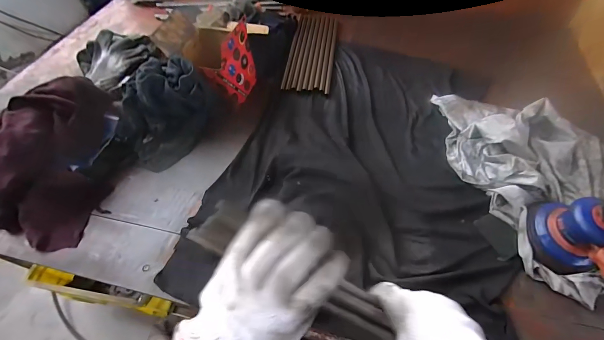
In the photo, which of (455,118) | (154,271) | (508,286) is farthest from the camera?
(455,118)

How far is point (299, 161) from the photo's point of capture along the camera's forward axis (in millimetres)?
583

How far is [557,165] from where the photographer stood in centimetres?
48.8

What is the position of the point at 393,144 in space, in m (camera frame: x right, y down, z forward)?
(0.188, -0.052, 0.600)

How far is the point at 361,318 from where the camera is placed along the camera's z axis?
0.314m

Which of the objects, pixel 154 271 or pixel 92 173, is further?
pixel 92 173

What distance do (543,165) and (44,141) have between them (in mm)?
901

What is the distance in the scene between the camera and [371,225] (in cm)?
47.8

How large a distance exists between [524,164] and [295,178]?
38.5cm

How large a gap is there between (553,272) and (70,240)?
0.791 m

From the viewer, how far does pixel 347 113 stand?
66.3cm

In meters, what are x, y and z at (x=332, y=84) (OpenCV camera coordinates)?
(0.076, -0.210, 0.728)

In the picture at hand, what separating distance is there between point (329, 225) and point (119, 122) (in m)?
0.484

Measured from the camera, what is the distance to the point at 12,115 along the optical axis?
570 millimetres

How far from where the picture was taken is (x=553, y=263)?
0.423m

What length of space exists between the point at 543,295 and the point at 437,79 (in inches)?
19.50

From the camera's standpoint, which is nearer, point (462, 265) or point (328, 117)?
point (462, 265)

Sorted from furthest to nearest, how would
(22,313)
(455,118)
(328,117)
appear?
(22,313) → (328,117) → (455,118)

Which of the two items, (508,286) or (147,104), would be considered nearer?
(508,286)

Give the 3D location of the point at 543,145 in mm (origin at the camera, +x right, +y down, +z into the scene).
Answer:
(420, -43, 503)

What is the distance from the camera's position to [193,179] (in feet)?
1.961

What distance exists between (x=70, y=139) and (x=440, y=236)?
27.91 inches

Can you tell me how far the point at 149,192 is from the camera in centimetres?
58.8
